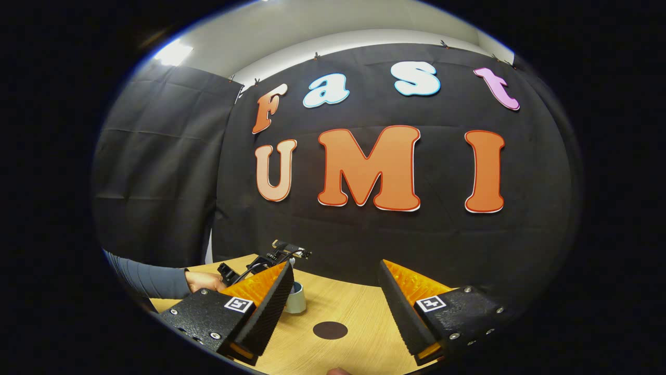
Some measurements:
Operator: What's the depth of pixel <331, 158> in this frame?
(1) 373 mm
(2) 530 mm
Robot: (2)
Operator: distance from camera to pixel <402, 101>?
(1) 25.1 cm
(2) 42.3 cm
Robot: (2)
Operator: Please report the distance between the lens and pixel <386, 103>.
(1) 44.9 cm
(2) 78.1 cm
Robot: (1)
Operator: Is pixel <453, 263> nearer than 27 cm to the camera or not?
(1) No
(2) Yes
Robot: (1)
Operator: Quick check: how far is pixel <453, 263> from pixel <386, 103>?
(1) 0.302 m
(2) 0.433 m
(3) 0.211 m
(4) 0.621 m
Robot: (4)
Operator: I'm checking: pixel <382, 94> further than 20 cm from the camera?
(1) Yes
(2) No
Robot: (1)
